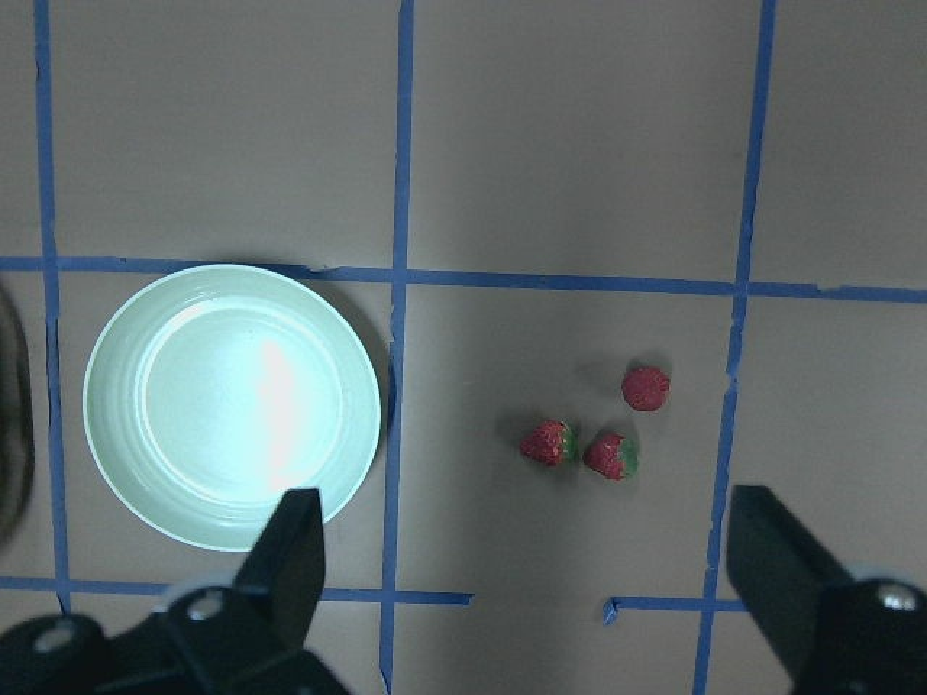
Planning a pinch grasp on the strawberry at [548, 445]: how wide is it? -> Looks like 30 millimetres.
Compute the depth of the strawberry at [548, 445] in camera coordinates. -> Somewhere near 453 millimetres.
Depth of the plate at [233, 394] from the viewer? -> Around 466 millimetres.
